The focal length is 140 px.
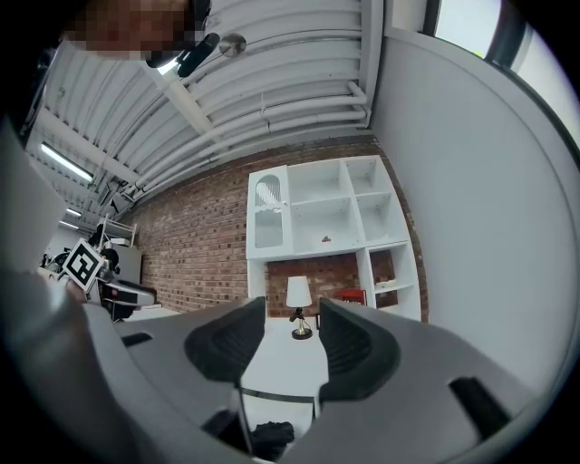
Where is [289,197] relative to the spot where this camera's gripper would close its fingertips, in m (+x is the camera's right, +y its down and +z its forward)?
(-0.013, -0.278, 0.768)

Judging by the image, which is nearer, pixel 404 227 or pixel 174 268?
pixel 404 227

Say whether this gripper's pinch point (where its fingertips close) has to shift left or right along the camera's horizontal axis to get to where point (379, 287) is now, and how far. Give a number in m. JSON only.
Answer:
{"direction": "right", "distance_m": 0.518}

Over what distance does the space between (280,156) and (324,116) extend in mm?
636

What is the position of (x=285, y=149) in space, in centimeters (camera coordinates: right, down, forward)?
(-8.9, -95.6, 146.4)

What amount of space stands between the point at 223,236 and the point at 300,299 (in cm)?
97.6

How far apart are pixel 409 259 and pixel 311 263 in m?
0.677

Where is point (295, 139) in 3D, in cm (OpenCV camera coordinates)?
(3.9, -110.1, 144.9)

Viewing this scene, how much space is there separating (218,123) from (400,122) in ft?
6.651

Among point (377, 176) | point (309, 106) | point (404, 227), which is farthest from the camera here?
point (309, 106)

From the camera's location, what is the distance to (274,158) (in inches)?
57.31

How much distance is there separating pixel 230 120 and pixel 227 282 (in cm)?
190.5

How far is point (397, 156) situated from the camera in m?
1.016

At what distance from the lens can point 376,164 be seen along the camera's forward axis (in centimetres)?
89.4

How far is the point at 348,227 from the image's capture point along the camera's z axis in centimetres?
97.7

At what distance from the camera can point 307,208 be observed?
93.8 centimetres

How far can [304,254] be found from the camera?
2.546 feet

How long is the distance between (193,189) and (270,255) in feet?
5.450

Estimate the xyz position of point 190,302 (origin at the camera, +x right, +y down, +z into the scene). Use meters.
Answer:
(-1.083, 0.753, 1.164)

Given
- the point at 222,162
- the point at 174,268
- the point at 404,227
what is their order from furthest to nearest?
the point at 222,162 → the point at 174,268 → the point at 404,227

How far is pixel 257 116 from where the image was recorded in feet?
3.485

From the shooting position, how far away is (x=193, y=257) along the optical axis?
129.9 centimetres

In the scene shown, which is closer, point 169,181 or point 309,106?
point 309,106

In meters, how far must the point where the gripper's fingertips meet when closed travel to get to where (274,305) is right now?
1.066

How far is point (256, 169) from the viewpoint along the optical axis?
145.9cm

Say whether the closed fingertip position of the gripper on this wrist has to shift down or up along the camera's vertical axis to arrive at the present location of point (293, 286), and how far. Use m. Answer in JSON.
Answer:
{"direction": "down", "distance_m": 0.279}

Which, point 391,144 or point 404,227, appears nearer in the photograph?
point 404,227
